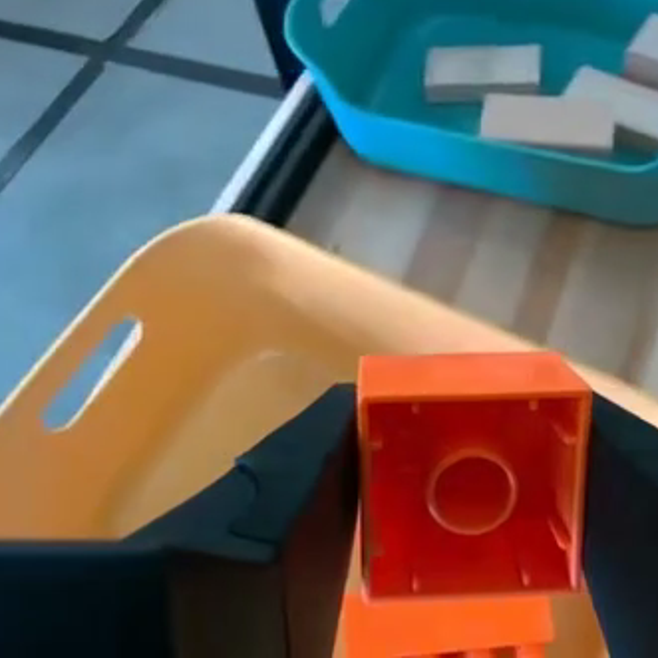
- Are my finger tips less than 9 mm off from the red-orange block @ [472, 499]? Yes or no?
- No
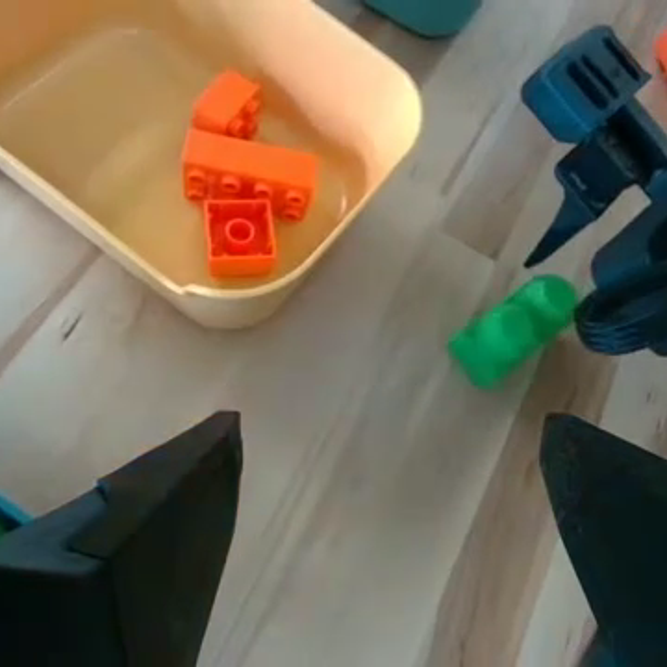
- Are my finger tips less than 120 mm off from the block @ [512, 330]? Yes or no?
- No
